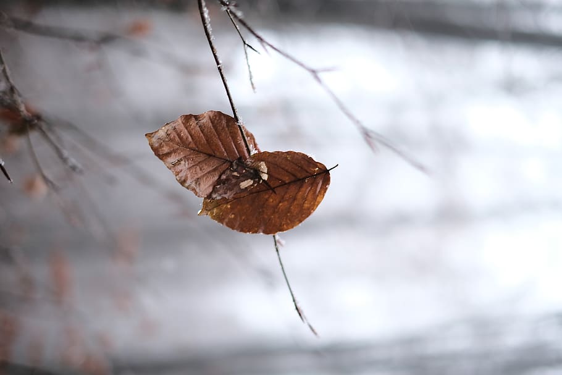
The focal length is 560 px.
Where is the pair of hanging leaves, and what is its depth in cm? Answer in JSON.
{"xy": [239, 173], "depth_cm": 26.5}
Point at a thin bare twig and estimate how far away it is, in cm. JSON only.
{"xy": [290, 290], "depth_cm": 24.7}
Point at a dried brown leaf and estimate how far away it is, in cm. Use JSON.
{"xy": [267, 193], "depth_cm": 26.5}
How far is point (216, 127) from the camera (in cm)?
26.4
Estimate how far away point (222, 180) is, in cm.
26.3
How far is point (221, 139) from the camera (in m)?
0.265
